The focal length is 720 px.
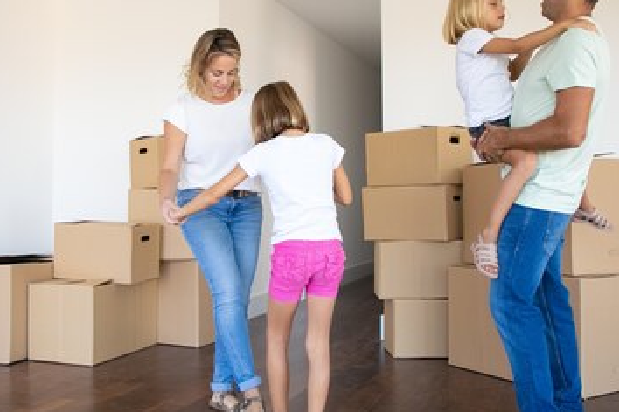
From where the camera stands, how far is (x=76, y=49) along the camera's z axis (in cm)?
460

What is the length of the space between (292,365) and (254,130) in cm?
145

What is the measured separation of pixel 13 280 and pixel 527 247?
7.67 ft

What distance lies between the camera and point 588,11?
188 cm

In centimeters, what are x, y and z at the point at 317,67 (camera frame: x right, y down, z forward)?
(7, -120, 617)

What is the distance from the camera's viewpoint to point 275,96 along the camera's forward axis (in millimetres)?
1961

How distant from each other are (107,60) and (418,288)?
248cm

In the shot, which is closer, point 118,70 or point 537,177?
point 537,177

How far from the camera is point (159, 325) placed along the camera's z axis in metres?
3.73

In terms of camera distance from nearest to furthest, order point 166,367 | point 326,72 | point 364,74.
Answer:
point 166,367
point 326,72
point 364,74

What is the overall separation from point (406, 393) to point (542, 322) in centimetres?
85

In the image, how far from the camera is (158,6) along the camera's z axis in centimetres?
436

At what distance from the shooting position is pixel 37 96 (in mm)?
4495

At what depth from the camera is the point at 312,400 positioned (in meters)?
1.95

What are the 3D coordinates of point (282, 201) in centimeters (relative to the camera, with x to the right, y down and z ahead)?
(-7, -1, 192)

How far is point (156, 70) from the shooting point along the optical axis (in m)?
4.35

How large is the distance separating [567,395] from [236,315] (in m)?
1.01

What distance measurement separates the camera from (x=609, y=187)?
2651 mm

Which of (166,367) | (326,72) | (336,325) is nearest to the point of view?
(166,367)

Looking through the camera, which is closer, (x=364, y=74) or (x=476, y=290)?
(x=476, y=290)

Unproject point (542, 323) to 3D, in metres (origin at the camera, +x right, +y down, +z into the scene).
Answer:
(0.62, 0.31, 1.96)

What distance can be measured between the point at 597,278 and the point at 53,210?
131 inches

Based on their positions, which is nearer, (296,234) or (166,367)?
(296,234)
